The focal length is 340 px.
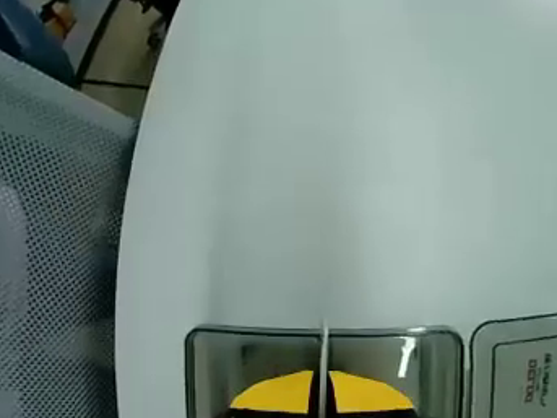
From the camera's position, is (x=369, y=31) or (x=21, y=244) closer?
(x=21, y=244)

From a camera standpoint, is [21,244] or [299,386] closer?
[299,386]

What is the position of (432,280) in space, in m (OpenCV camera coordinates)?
(0.079, 0.037, 0.161)

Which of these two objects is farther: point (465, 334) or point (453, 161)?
point (453, 161)

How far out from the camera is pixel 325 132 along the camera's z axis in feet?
0.654

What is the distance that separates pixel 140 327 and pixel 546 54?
0.351m

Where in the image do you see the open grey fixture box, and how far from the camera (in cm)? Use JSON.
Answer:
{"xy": [249, 342], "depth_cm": 16.1}

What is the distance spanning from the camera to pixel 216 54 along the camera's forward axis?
0.787 ft

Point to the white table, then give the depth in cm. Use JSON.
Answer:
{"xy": [444, 101], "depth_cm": 19.0}

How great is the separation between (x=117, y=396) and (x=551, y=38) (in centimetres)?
42.2

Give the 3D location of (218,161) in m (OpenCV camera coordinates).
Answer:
(-0.037, -0.029, 0.209)

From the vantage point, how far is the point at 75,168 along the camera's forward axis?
0.689 ft

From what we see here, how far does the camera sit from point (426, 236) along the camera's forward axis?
16.9 centimetres

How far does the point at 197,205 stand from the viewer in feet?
0.667

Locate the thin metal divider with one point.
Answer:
(323,353)

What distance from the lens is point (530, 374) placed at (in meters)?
0.100

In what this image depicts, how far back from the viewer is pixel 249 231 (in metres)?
0.191

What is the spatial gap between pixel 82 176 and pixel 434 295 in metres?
0.236

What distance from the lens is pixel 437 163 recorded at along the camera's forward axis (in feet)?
0.589

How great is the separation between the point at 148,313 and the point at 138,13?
173.7cm
